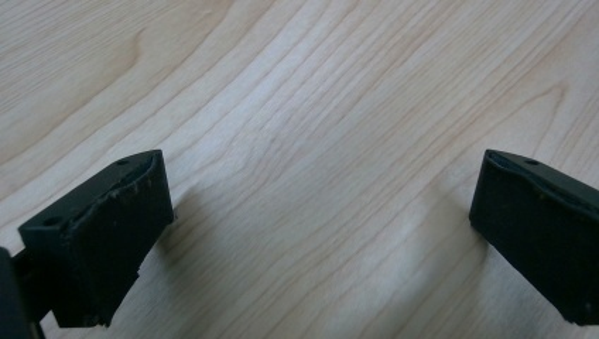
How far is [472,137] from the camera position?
10.6 centimetres

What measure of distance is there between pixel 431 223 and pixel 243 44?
95 mm

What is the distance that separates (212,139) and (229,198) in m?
0.023

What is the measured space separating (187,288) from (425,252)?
7.1 cm

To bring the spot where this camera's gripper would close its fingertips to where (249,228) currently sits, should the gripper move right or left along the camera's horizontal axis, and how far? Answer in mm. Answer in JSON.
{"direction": "left", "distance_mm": 25}

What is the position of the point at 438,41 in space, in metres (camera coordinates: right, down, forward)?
(0.056, -0.052, 0.123)

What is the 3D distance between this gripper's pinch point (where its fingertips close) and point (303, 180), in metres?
0.014

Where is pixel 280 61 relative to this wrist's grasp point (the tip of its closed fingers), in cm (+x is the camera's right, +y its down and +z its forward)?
(-1.7, -4.4, 0.7)

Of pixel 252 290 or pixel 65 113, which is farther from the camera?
pixel 65 113

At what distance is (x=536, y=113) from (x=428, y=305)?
0.080 metres

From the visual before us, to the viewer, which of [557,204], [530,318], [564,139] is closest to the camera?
[557,204]

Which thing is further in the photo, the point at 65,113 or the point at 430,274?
the point at 65,113

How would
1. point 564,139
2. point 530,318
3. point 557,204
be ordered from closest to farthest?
point 557,204 < point 530,318 < point 564,139

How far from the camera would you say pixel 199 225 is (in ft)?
0.310

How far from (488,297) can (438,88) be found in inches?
2.84

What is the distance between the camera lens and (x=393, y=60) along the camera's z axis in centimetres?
11.9

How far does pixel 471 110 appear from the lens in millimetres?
110

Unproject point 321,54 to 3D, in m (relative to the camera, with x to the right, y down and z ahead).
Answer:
(0.008, -0.045, 0.120)

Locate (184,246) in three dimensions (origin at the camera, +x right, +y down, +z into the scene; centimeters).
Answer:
(-3.5, 2.3, 9.2)

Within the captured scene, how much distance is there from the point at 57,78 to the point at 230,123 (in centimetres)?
7.0

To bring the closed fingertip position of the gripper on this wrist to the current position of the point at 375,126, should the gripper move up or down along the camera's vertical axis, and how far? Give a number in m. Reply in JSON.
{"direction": "up", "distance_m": 0.017}

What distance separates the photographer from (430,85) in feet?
0.375

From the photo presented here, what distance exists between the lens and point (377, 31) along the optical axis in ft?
0.408

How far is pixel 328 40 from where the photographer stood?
0.401 feet

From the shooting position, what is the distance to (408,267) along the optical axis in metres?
0.090

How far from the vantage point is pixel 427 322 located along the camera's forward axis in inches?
3.32
